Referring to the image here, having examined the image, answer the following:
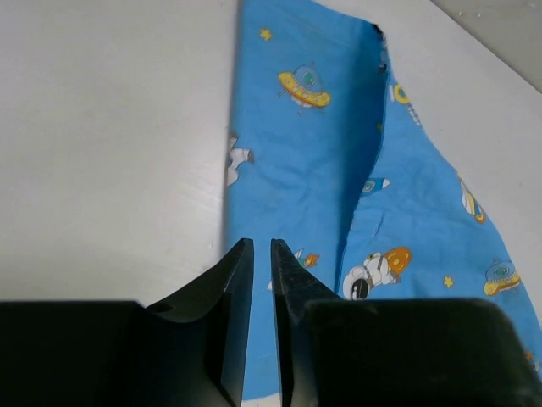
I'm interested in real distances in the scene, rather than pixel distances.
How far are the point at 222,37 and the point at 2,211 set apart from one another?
21.1cm

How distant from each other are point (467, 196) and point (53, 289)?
0.361m

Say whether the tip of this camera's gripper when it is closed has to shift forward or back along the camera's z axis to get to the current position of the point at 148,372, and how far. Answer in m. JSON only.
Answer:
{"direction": "back", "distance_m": 0.108}

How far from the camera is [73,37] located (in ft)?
0.777

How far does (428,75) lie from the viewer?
38.0 cm

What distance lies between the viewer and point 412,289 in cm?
34.8

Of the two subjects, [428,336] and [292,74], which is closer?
[428,336]

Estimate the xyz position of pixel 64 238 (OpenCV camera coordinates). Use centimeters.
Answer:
(-14.5, 2.1, 22.8)

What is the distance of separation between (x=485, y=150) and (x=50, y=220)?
18.38 inches

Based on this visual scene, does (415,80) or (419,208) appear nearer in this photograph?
(419,208)

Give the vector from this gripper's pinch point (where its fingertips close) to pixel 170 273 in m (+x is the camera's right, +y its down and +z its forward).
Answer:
(-0.073, 0.034, 0.106)

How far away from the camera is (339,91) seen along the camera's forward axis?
12.82 inches

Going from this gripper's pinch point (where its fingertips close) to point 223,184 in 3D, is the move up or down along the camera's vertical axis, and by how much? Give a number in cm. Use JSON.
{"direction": "up", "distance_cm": 3.6}

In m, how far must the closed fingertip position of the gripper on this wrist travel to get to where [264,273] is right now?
0.138

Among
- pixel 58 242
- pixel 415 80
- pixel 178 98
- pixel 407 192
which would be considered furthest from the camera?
pixel 415 80

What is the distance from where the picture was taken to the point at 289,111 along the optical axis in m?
0.304

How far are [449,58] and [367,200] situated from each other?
9.11 inches

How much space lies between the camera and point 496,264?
1.152 feet

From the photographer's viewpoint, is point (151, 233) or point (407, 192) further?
point (407, 192)

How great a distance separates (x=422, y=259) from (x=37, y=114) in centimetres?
36.0

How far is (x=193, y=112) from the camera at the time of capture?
26.9 cm

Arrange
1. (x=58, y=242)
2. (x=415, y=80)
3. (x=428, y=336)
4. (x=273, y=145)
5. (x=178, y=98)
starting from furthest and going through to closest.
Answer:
(x=415, y=80) > (x=273, y=145) > (x=178, y=98) > (x=58, y=242) > (x=428, y=336)

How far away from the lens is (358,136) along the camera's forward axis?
1.081 feet

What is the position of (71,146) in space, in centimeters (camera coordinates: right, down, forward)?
(-14.3, -4.4, 23.3)

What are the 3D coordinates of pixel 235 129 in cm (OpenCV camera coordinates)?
(-3.3, -6.7, 28.2)

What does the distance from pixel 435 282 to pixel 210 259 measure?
0.807 feet

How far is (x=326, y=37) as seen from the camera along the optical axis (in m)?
0.324
